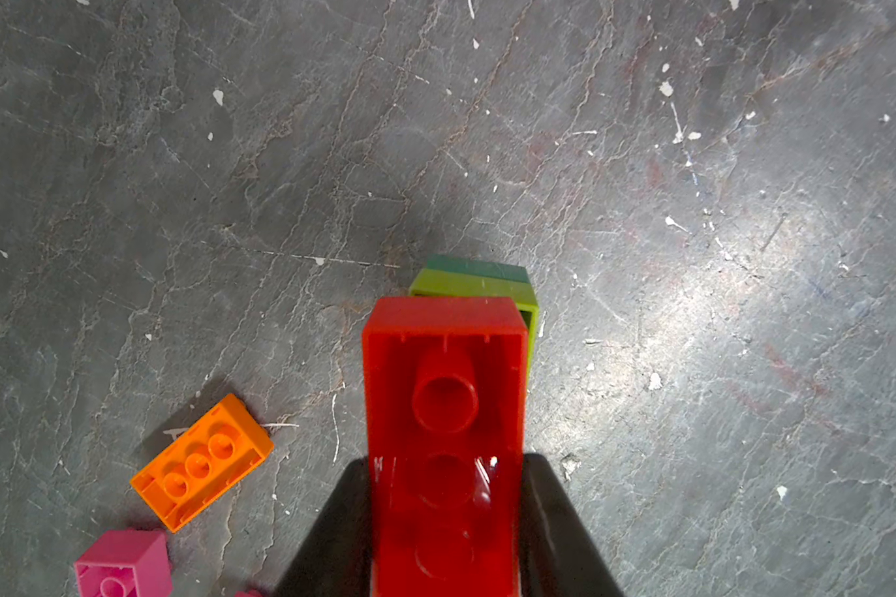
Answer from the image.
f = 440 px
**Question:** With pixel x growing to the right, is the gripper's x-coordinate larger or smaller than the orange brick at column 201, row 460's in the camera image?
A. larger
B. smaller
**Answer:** A. larger

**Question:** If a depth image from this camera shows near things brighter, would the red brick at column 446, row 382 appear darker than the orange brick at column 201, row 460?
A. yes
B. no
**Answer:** B. no

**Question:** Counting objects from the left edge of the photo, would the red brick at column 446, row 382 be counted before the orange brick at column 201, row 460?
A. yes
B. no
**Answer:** B. no

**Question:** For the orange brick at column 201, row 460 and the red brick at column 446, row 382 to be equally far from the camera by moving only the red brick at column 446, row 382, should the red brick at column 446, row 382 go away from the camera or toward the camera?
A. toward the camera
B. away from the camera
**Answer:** B. away from the camera

